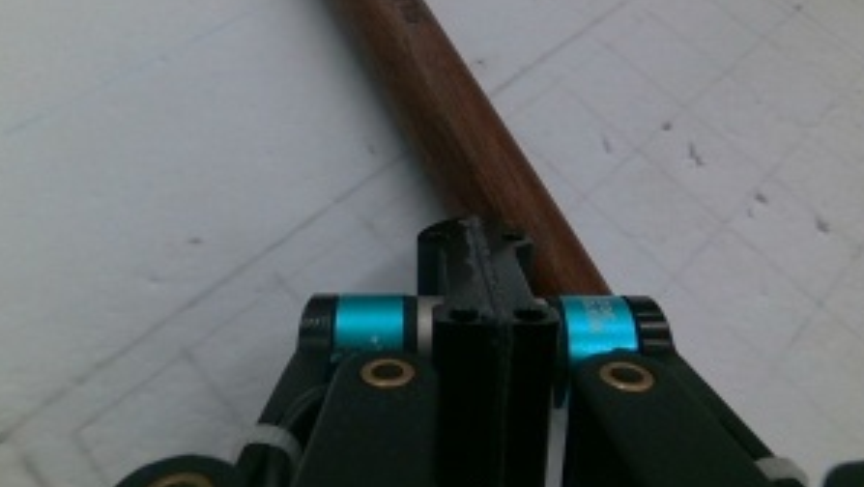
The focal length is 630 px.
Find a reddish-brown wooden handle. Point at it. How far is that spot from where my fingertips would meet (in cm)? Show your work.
Where the fingertips would meet: at (462, 285), depth ~ 11.4 cm
Reddish-brown wooden handle: at (479, 169), depth ~ 9.8 cm
Forward = object depth - fingertip depth = 9.8 - 11.4 = -1.6 cm
Right of the fingertips ~ 0.1 cm
Down from the fingertips ~ -1.9 cm
Straight-line distance = sqrt(forward**2 + right**2 + down**2) = sqrt((-1.6)**2 + 0.1**2 + (-1.9)**2) = 2.5 cm
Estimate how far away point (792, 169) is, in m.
0.144
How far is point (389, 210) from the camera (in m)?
0.124
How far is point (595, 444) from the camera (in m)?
0.065
